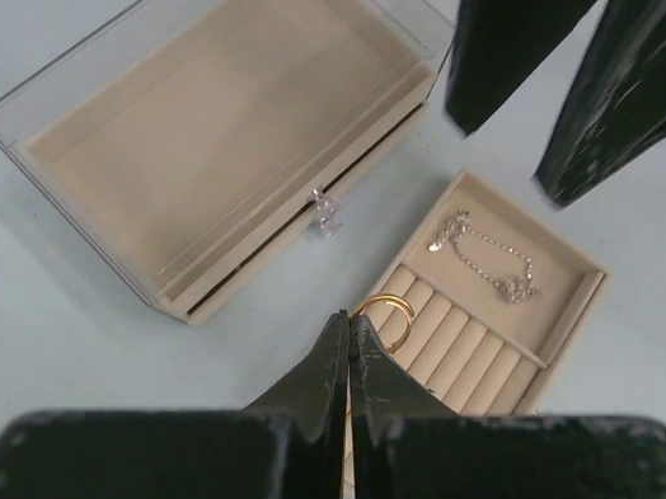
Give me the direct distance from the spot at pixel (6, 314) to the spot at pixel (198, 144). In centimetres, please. Straight line: 17.1 cm.
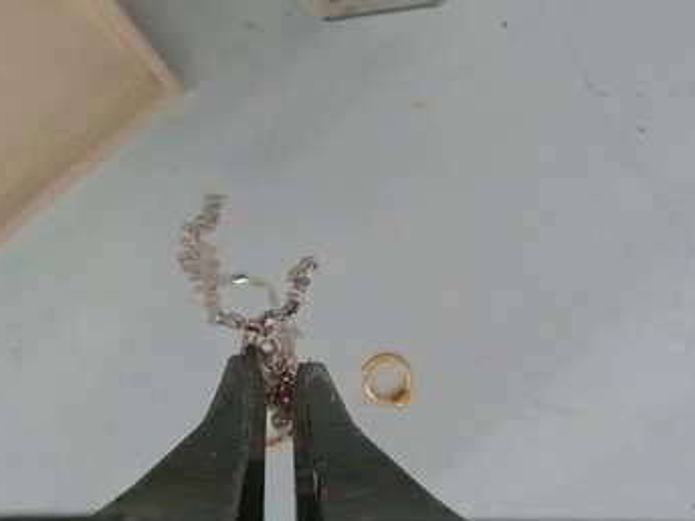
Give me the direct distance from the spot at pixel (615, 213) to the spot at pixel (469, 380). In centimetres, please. Straight line: 10.0 cm.
